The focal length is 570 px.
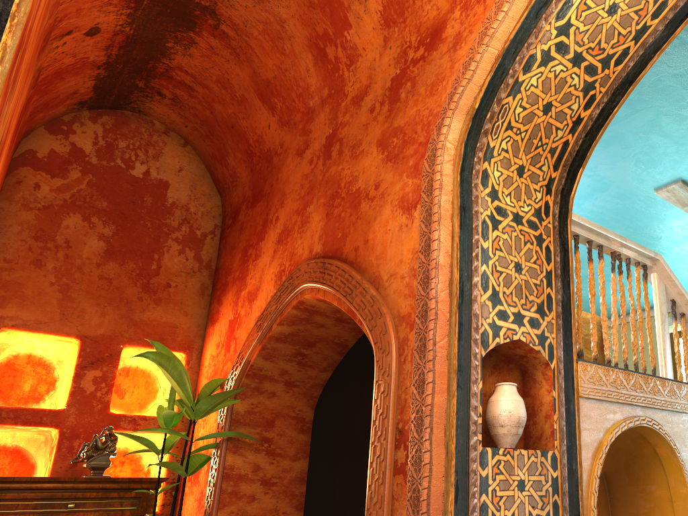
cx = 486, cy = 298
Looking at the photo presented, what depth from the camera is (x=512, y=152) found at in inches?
150

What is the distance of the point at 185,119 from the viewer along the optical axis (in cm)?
655

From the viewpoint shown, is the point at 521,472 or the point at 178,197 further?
the point at 178,197

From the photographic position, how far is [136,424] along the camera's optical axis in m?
5.86

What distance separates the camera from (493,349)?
376 cm

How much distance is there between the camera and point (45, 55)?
15.2 feet

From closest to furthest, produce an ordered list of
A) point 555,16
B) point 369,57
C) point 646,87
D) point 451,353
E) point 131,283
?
point 451,353 < point 555,16 < point 369,57 < point 646,87 < point 131,283

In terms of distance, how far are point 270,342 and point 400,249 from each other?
82.1 inches

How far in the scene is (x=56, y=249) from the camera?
573 cm

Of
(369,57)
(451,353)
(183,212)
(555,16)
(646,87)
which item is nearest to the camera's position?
(451,353)

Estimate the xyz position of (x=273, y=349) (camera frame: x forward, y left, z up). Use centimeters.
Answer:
(522, 190, -46)

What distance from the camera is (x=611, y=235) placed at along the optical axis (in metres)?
4.59

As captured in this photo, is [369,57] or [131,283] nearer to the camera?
[369,57]

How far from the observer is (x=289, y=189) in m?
5.48

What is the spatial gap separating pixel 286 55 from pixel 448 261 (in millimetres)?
3275

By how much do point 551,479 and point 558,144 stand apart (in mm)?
2250

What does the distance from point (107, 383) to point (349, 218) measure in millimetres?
3393

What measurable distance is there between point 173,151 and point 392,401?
203 inches

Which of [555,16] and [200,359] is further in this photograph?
[200,359]

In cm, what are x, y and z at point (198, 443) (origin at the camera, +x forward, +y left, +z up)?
(585, 287, -147)

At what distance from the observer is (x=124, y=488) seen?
16.9ft

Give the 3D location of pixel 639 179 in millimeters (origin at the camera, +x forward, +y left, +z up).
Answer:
(6483, -1759, 1351)

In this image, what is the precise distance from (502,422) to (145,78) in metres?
5.45
